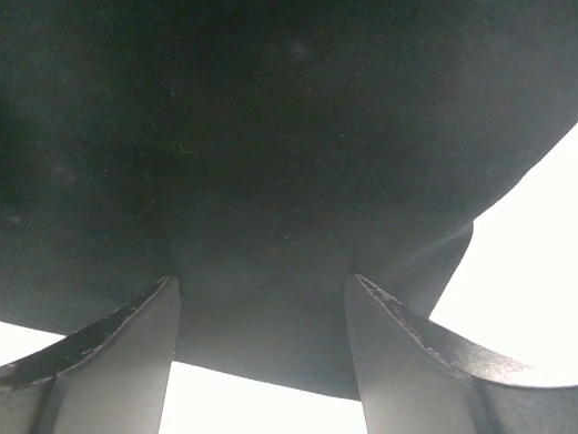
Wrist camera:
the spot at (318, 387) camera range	178 mm.
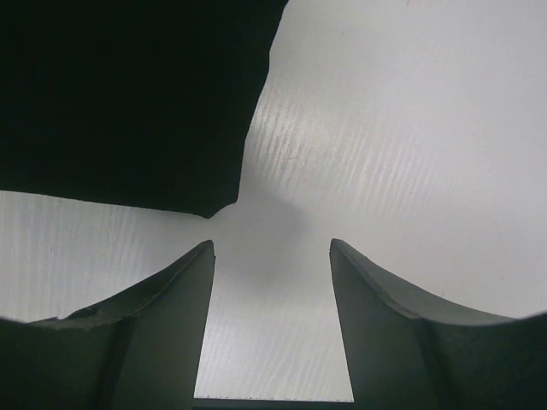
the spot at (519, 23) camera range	174 mm.
